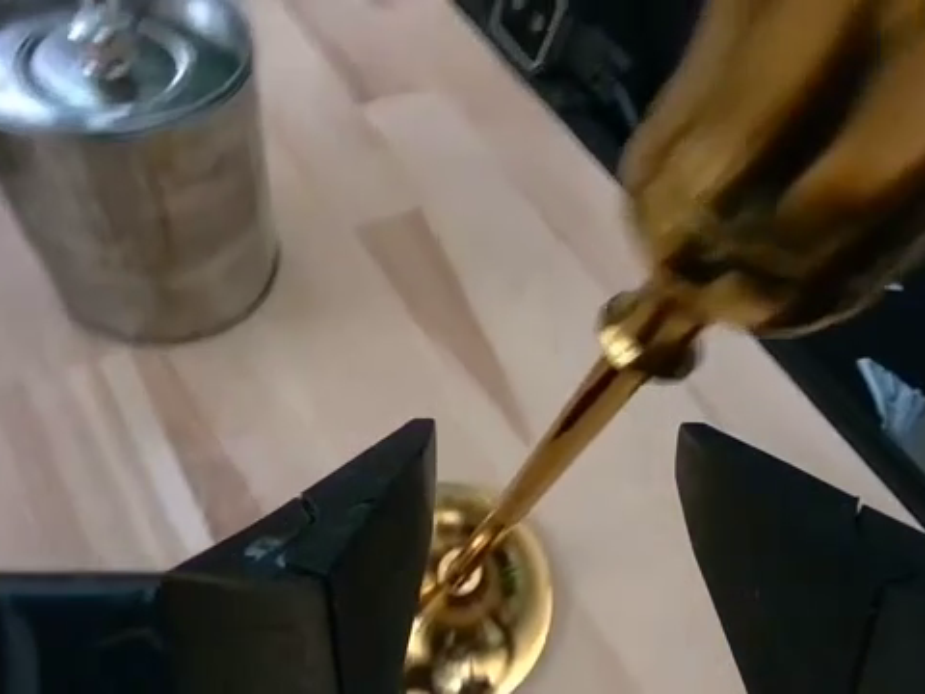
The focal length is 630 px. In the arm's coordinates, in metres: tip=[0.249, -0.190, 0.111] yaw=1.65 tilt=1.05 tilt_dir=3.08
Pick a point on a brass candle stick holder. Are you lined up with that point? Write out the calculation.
Brass candle stick holder: at (852, 116)
Where the gripper would land if it went straight down: (461, 628)
Error right in the picture ≈ -0.003 m
Error up in the picture ≈ -0.016 m (measured parallel to the ground, though from here the point appears above the landing spot)
Picture right, in the arm's axes = (cos(yaw), sin(yaw)) = (cos(1.65), sin(1.65)) = (-0.079, 0.997)
Picture up, in the arm's axes = (-sin(yaw), cos(yaw)) = (-0.997, -0.079)
Move = error right × picture right + error up × picture up = -0.003 × (-0.079, 0.997) + (-0.016) × (-0.997, -0.079) = (0.016, -0.002) m
New position = tip + move = (0.249, -0.190) + (0.016, -0.002) = (0.265, -0.192) m
Distance to move = √(0.016² + (-0.002)²) = 0.016 m
Lined up (within 0.02 m)? 0.016 < 0.02, so yes
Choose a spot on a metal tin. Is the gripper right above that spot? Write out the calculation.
Metal tin: at (99, 87)
Where the gripper would land if it went straight down: (461, 628)
Error right in the picture ≈ -0.114 m
Error up in the picture ≈ 0.097 m
Picture right, in the arm's axes = (cos(yaw), sin(yaw)) = (cos(1.65), sin(1.65)) = (-0.079, 0.997)
Picture up, in the arm's axes = (-sin(yaw), cos(yaw)) = (-0.997, -0.079)
Move = error right × picture right + error up × picture up = -0.114 × (-0.079, 0.997) + 0.097 × (-0.997, -0.079) = (-0.088, -0.121) m
New position = tip + move = (0.249, -0.190) + (-0.088, -0.121) = (0.161, -0.311) m
Distance to move = √((-0.088)² + (-0.121)²) = 0.150 m
Lined up (within 0.02 m)? 0.150 ≥ 0.02, so no
